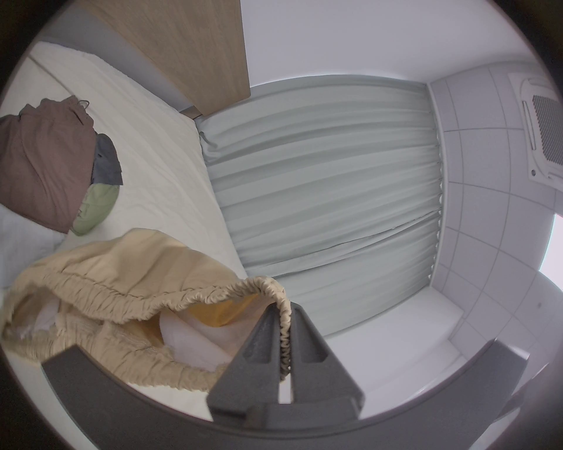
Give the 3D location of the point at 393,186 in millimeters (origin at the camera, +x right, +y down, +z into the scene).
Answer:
(1098, -383, 1263)

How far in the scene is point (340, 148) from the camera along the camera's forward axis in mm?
1127

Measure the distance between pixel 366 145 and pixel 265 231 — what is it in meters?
1.155

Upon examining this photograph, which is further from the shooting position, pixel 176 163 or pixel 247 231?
pixel 247 231

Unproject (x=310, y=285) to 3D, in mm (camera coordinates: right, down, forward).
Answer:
(289, 603, 1457)

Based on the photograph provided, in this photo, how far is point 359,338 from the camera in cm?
157.7

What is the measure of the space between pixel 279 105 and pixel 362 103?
0.725 meters

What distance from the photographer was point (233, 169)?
1.125m

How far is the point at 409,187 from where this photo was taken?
1286 mm

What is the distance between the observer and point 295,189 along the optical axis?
1.212 m

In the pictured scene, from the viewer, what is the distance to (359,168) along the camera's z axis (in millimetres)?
1192

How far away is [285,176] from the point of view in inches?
45.26

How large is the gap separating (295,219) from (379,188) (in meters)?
0.859

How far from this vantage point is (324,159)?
1.137 meters

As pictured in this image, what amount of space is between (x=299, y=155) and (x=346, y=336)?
2.223 meters

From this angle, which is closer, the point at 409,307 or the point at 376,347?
the point at 376,347

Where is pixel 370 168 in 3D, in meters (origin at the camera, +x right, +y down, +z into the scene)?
(0.800, -0.513, 1.192)

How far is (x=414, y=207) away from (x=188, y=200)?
6.859 ft

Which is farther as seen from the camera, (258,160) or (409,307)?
(409,307)

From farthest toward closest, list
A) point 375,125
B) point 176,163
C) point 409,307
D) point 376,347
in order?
point 409,307, point 376,347, point 375,125, point 176,163

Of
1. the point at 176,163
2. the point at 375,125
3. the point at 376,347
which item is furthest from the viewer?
the point at 376,347

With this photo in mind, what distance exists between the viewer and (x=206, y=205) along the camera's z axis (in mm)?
906

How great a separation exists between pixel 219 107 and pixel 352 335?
2822mm
